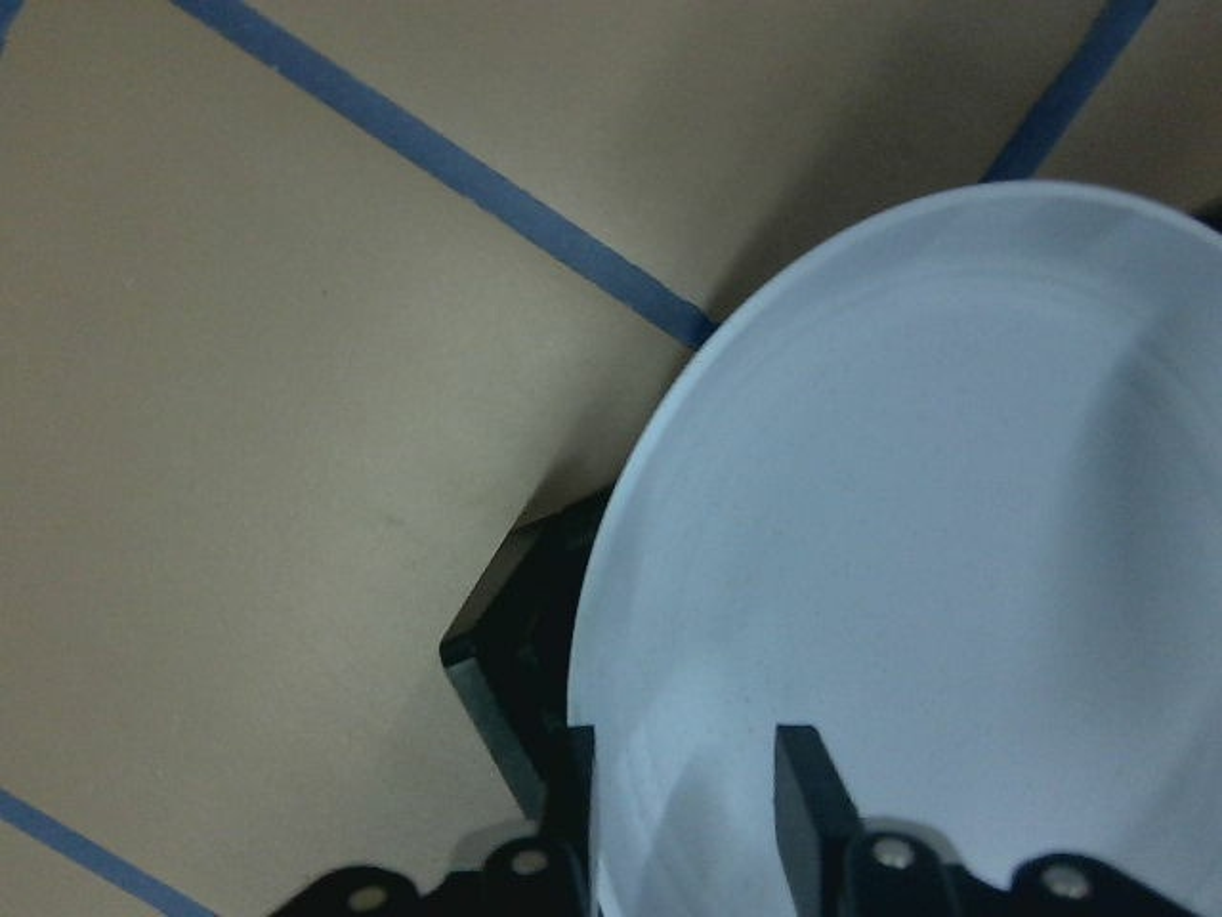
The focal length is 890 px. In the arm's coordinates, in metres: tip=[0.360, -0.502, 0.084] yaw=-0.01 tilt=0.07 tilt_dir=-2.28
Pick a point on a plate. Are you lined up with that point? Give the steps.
Plate: pixel (913, 520)
Going straight down, the gripper lands at: (682, 726)
Error right in the image ≈ 0.051 m
Error up in the image ≈ 0.038 m
Image right, in the arm's axes = (cos(yaw), sin(yaw)) = (cos(-0.01), sin(-0.01)) = (1.000, -0.010)
Image up, in the arm's axes = (-sin(yaw), cos(yaw)) = (0.010, 1.000)
Move = error right × image right + error up × image up = 0.051 × (1.000, -0.010) + 0.038 × (0.010, 1.000) = (0.051, 0.037) m
Goal = tip + move = (0.360, -0.502) + (0.051, 0.037) = (0.411, -0.465) m
Length of the move = √(0.051² + 0.037²) = 0.063 m
Lined up (within 0.02 m)? 0.063 ≥ 0.02, so no
